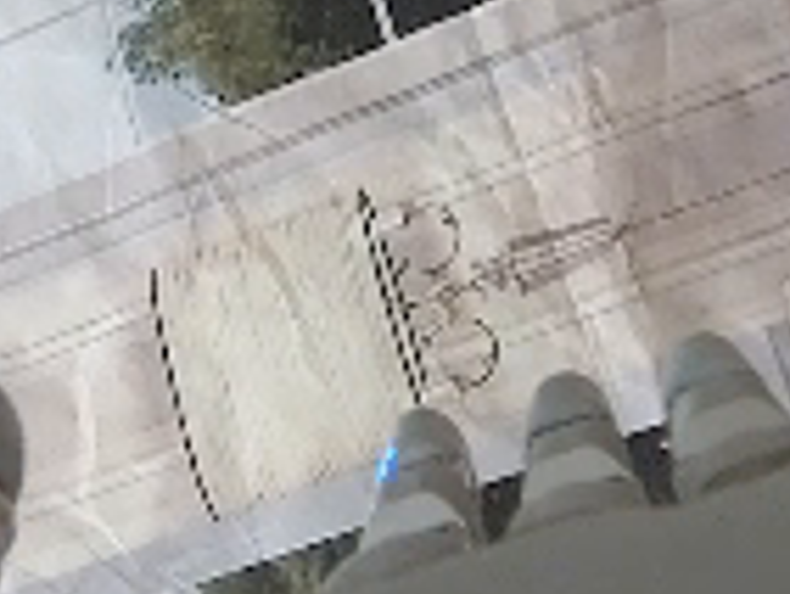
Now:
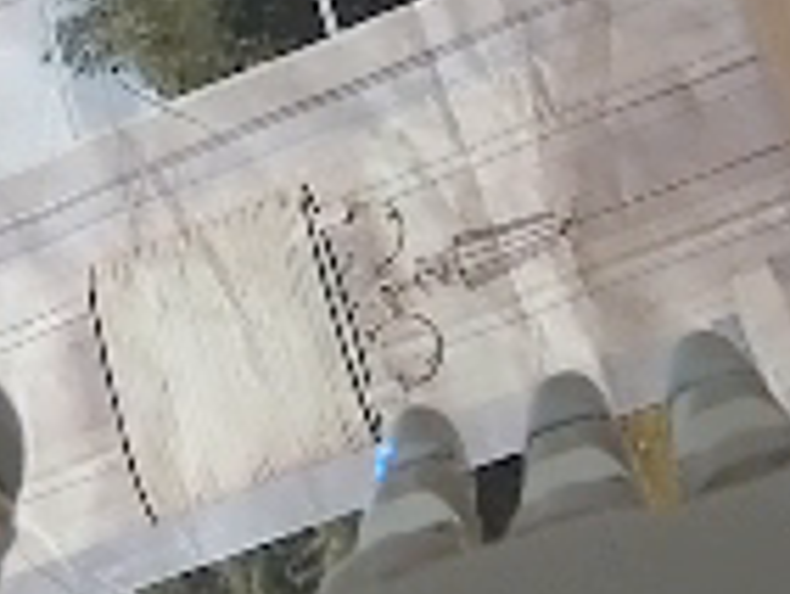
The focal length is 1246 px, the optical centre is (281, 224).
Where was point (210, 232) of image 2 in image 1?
[269, 236]
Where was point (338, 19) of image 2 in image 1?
[395, 27]
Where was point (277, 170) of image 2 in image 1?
[335, 175]
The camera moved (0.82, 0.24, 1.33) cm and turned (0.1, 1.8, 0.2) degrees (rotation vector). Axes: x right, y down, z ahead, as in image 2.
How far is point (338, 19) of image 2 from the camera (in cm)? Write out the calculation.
Match in image 1: (395, 27)
Lens distortion: small, but non-square pixels can throw off triangulation
Estimated depth ≈ 58.1 cm
